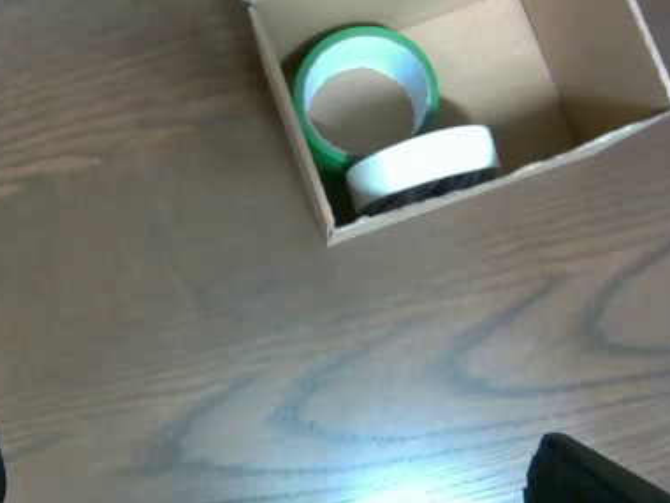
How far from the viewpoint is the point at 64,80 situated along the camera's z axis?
1.342 feet

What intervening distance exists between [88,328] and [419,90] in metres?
0.281

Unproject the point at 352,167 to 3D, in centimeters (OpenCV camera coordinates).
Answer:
(0.9, -4.9, 34.4)

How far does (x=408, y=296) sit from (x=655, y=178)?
18.3 centimetres

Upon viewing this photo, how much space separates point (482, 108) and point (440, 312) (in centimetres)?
14.5

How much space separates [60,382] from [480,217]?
1.046 feet

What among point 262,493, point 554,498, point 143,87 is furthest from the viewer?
point 143,87

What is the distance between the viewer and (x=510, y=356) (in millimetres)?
400

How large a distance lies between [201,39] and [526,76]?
233 millimetres

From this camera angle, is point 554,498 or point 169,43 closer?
point 554,498

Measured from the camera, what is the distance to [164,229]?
1.314ft

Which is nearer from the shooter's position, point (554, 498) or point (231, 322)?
point (554, 498)

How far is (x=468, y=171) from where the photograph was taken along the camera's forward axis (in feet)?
1.060

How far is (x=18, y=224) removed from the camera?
0.397 meters

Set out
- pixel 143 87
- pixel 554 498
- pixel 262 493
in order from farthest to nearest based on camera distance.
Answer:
pixel 143 87 → pixel 262 493 → pixel 554 498

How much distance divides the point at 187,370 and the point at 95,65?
236mm

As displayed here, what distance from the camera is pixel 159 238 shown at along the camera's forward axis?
1.312 ft

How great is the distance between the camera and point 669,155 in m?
0.416

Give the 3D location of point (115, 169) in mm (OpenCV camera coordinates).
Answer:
(-162, -60, 404)

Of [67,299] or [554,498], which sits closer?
[554,498]

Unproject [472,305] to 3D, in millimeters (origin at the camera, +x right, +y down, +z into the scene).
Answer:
(91, 37, 402)

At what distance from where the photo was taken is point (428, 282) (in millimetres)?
403

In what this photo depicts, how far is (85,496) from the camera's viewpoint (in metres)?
0.381
